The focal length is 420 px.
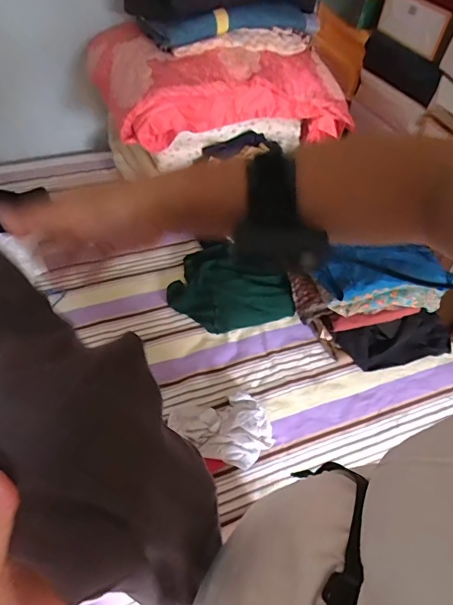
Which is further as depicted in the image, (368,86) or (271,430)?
(368,86)

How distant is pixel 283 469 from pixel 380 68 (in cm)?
134.9

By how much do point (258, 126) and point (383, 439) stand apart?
40.36 inches

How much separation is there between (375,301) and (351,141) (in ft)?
2.663

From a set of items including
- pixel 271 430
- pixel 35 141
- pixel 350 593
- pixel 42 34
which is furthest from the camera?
pixel 35 141

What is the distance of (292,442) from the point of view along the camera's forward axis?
39.03 inches

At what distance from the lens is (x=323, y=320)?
1137 millimetres

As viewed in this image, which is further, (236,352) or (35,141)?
(35,141)

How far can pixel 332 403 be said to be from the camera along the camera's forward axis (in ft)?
3.470

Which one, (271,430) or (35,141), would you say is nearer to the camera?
(271,430)

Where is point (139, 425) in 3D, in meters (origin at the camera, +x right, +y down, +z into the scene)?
(-0.058, 0.082, 0.278)

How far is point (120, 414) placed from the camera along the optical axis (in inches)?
10.72

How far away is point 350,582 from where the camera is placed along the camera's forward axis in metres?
0.273

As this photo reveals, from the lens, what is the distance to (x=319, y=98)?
52.49 inches

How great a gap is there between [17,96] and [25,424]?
211.9cm

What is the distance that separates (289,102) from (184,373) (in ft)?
2.933

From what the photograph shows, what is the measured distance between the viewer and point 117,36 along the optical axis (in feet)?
4.256

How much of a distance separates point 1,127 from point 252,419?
1906 mm

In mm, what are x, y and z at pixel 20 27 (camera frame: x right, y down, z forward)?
(-810, -1079, 1662)

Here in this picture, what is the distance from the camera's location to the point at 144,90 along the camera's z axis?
116.3 centimetres

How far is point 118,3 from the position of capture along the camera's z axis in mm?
1494

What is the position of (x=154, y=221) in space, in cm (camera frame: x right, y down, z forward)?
(-5.5, -6.1, 32.2)

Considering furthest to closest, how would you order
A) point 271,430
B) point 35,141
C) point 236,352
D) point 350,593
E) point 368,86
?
point 35,141
point 368,86
point 236,352
point 271,430
point 350,593
